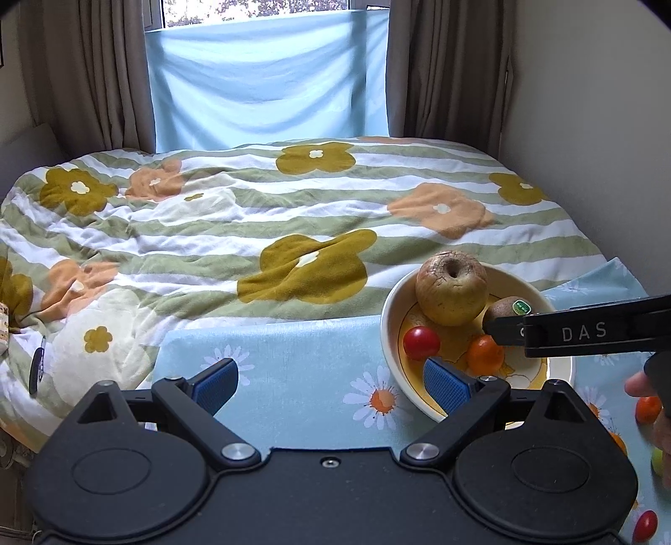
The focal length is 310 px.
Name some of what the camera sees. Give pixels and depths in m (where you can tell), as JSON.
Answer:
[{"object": "red tomato", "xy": [645, 526]}, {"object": "orange fruit", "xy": [648, 409]}, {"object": "daisy-print cloth", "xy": [294, 361], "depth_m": 0.281}]

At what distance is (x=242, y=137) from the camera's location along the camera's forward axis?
1.313m

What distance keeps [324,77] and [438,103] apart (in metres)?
0.534

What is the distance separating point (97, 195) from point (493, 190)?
4.348ft

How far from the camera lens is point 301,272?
601 mm

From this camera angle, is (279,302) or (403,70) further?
(403,70)

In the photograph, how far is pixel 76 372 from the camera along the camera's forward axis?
43.4 cm

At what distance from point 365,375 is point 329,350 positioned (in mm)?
42

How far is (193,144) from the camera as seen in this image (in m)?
1.300

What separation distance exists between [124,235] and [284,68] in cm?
99.3

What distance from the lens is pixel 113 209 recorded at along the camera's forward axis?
80.6 centimetres

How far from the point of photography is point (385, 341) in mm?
253

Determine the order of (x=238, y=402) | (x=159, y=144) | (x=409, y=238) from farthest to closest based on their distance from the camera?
(x=159, y=144) > (x=409, y=238) > (x=238, y=402)

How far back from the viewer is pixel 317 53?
3.597 ft

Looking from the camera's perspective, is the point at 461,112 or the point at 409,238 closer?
the point at 409,238

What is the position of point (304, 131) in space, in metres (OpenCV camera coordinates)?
(-0.124, -0.753, 1.342)

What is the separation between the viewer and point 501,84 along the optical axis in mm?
1005

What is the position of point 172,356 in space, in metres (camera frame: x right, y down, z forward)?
(-0.157, 0.065, 0.278)
